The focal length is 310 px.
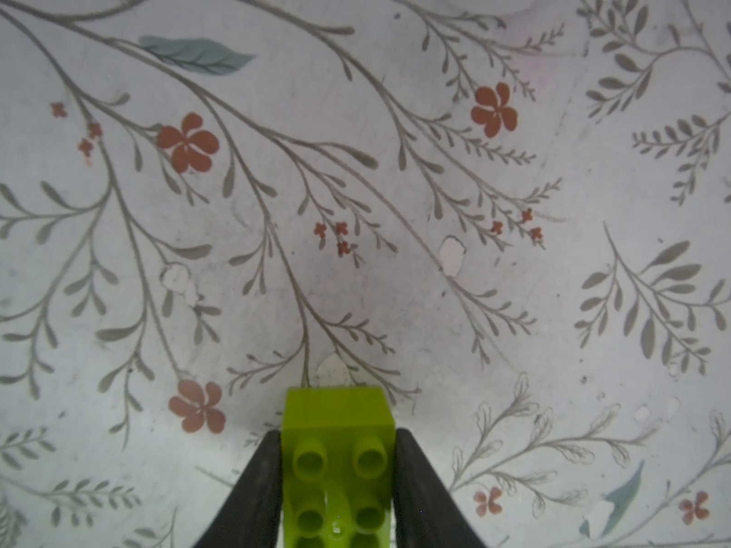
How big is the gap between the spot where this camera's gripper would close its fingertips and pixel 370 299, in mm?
43

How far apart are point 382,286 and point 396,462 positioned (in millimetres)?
45

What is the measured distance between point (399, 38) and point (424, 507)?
10.9cm

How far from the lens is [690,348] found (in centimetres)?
11.5

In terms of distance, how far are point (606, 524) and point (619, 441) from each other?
3.2 centimetres

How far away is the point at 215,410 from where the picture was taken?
0.311ft

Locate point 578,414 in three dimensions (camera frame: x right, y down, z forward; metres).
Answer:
(0.074, 0.046, 0.113)

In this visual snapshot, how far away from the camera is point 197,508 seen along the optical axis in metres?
0.099

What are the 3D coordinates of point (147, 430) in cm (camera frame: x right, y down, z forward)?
(-7.0, 4.7, 9.3)

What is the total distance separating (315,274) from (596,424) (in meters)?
0.111

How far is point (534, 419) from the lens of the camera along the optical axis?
0.365ft

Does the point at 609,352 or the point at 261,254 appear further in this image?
the point at 609,352

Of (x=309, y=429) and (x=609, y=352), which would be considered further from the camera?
(x=609, y=352)

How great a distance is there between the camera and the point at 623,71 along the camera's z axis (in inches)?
3.78

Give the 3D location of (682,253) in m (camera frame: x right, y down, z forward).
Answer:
(0.103, -0.006, 0.109)

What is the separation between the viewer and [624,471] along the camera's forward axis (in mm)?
120

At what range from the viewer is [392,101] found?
88 mm

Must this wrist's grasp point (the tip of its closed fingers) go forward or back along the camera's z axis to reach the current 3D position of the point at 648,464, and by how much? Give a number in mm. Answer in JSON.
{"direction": "forward", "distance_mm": 25}

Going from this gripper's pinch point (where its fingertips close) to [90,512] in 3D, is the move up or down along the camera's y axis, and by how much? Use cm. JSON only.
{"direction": "down", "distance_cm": 2.4}

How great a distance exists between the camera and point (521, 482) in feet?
0.377

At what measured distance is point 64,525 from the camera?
94 millimetres

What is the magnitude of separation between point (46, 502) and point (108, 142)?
0.110 m

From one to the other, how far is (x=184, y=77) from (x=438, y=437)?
12.9 cm

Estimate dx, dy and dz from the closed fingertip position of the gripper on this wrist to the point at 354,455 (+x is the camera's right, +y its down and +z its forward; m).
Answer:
(0.004, -0.005, -0.015)

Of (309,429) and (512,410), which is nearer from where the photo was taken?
(309,429)
